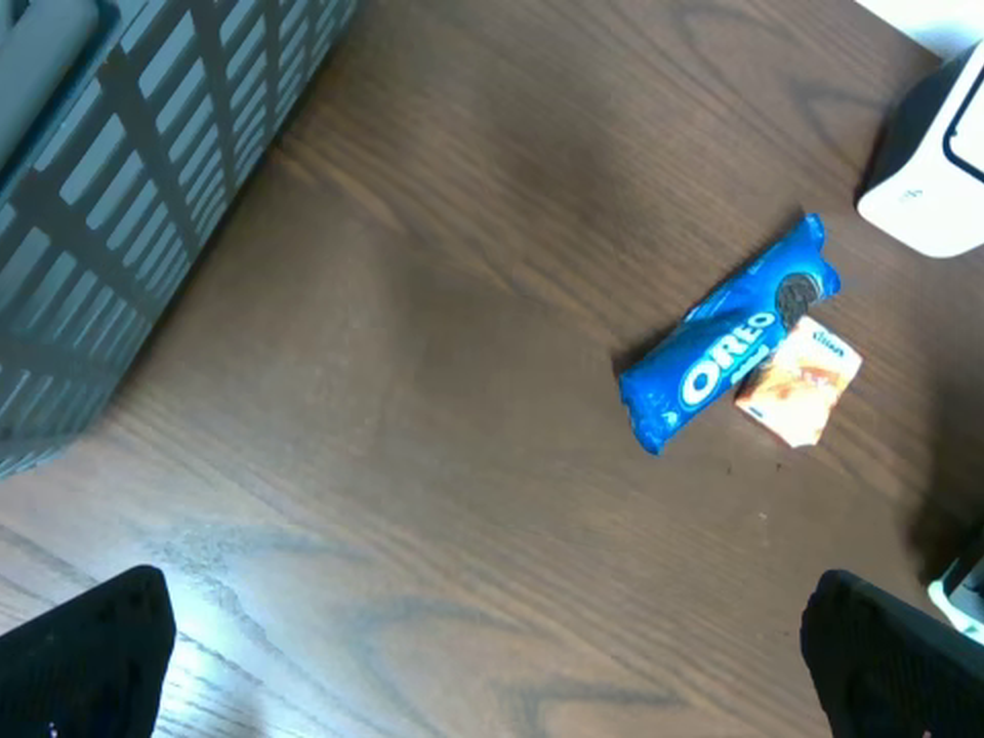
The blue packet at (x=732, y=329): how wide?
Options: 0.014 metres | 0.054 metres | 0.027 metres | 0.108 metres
0.054 metres

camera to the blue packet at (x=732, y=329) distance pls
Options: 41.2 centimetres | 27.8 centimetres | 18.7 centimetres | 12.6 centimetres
41.2 centimetres

